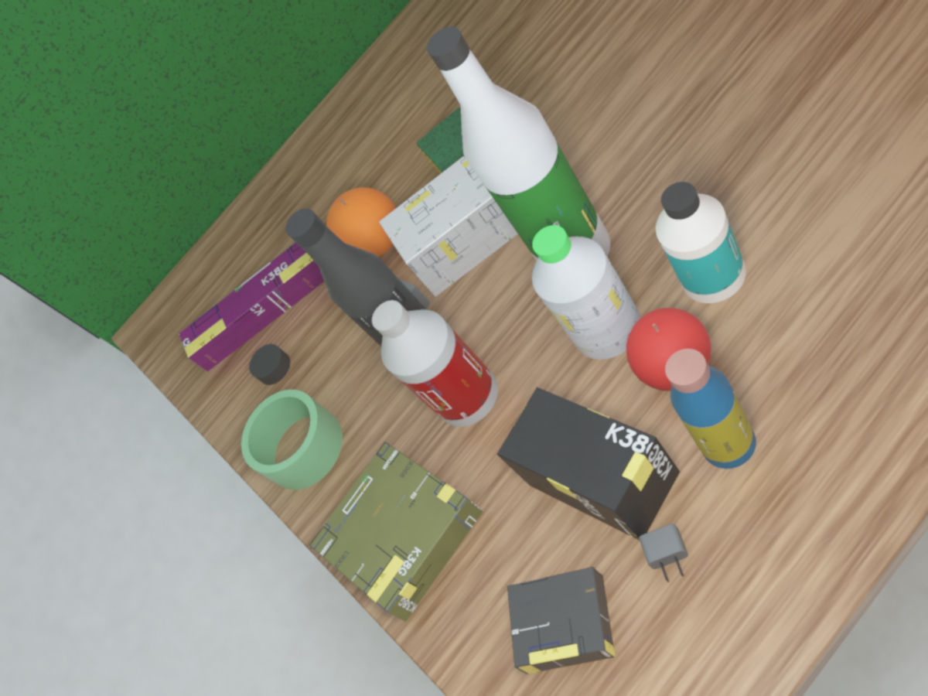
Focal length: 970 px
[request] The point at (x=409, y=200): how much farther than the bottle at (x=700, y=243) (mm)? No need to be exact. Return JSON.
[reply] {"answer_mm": 214}
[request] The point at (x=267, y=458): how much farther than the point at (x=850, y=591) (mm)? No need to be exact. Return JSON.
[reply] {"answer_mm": 297}
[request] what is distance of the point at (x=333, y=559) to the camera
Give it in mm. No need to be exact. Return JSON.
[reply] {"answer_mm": 898}
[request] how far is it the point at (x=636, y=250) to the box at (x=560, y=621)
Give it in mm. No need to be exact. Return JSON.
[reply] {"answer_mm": 374}
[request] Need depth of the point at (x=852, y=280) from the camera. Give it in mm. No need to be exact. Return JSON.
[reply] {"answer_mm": 842}
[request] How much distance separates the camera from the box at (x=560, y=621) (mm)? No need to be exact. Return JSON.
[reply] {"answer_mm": 782}
